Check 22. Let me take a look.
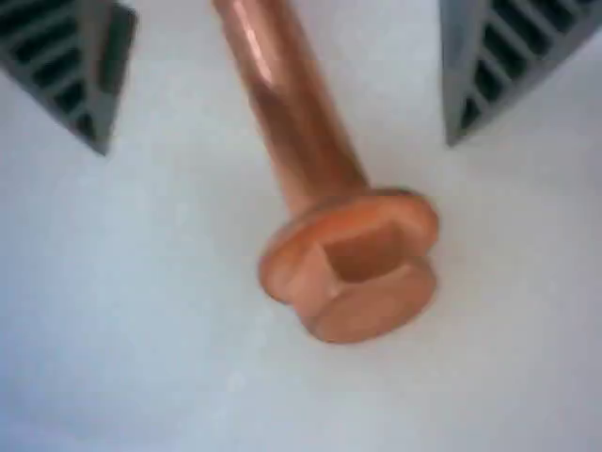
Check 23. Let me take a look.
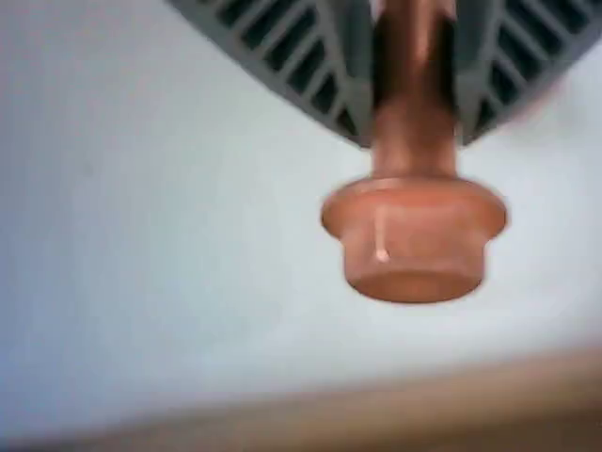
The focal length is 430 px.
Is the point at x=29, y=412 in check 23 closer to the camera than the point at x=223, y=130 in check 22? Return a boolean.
False
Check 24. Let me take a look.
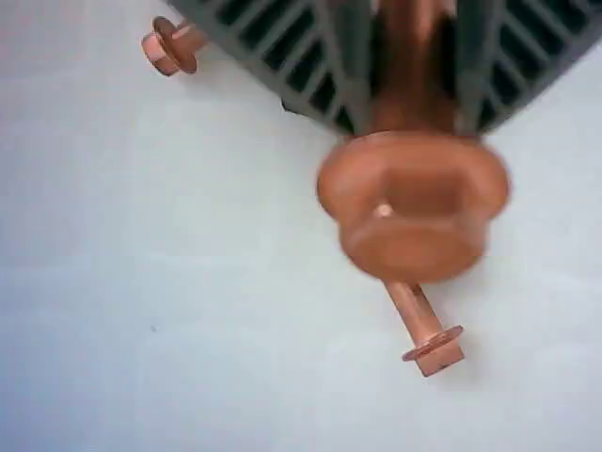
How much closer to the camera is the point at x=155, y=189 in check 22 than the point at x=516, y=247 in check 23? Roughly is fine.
13 centimetres.
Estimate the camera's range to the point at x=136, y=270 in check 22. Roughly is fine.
10 centimetres.
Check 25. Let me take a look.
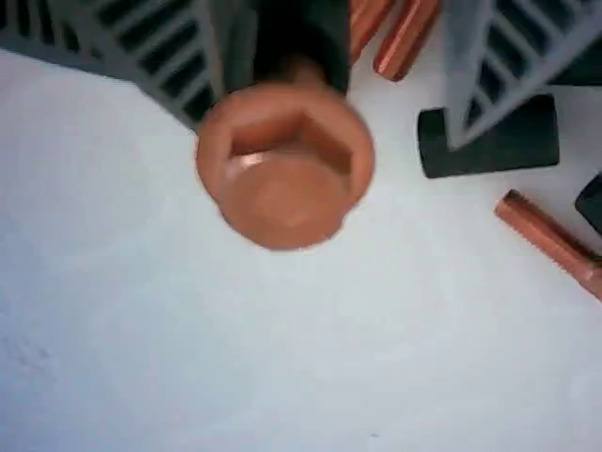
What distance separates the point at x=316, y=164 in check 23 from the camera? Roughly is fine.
21 centimetres.
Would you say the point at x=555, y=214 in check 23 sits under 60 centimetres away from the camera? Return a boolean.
True
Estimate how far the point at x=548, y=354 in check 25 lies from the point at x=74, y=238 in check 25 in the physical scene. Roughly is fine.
27 centimetres.
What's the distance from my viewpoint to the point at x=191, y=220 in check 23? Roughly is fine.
20 centimetres.
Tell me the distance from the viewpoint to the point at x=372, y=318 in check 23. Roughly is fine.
22 centimetres.
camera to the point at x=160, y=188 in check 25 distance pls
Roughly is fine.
23 centimetres.
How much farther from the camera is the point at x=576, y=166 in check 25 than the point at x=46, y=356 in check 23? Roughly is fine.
11 centimetres.
